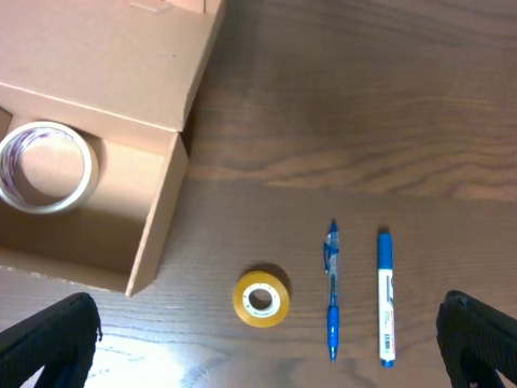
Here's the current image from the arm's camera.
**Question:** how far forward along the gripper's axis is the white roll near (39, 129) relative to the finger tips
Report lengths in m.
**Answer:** 0.261 metres.

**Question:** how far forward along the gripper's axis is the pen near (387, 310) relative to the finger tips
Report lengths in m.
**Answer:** 0.213 metres.

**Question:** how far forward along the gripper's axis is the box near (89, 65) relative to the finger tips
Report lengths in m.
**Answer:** 0.232 metres.

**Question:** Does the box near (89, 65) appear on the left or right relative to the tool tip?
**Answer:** Left.

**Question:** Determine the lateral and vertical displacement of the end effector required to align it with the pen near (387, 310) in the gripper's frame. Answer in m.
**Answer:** Right: 0.128 metres, down: 0.196 metres.

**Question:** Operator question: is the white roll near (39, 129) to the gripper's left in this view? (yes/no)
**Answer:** Yes.

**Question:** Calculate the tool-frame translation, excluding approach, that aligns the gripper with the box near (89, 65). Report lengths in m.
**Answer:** Left: 0.147 metres, up: 0.047 metres.

